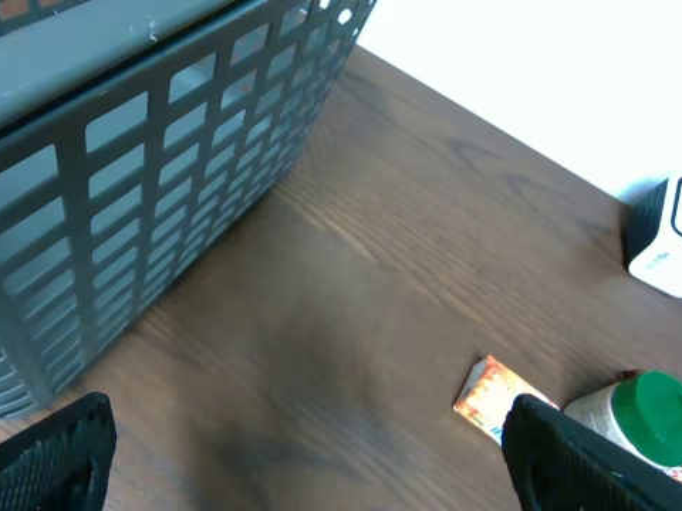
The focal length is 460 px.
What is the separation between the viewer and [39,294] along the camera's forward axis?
0.557 feet

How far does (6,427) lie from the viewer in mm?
271

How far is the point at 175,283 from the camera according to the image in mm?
366

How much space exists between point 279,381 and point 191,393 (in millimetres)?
66

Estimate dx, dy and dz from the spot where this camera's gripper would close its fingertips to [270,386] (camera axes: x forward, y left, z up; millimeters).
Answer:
(251, 46, -65)

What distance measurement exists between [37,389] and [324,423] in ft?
0.637

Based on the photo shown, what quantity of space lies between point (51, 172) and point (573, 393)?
0.451m

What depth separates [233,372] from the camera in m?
0.342

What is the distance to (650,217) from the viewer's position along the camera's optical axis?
56.9 cm

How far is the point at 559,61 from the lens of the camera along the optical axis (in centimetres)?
57.5

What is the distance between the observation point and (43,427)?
0.072m

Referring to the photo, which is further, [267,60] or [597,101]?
[597,101]

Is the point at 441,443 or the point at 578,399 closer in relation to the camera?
the point at 441,443

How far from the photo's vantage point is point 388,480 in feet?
1.106

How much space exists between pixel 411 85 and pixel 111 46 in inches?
23.78

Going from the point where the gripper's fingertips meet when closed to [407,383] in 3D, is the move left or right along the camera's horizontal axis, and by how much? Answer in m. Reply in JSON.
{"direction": "right", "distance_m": 0.062}

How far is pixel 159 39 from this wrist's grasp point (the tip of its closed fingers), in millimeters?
90

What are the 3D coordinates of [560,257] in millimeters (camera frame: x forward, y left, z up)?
(545, -249, -2)

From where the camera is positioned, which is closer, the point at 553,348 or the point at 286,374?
the point at 286,374

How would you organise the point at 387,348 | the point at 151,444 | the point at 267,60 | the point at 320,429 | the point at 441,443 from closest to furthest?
the point at 267,60, the point at 151,444, the point at 320,429, the point at 441,443, the point at 387,348

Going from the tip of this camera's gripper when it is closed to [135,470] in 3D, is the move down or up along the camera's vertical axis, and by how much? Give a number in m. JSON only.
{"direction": "down", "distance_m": 0.104}

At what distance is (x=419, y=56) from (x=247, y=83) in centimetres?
49.8

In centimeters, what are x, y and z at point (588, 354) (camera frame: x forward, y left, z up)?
(47.4, -24.5, -9.8)

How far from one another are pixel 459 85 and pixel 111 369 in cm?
55.7

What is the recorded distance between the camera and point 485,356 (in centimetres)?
42.9

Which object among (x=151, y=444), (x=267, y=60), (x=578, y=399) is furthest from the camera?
(x=578, y=399)

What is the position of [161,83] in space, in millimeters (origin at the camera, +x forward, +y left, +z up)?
(140, 56, 54)
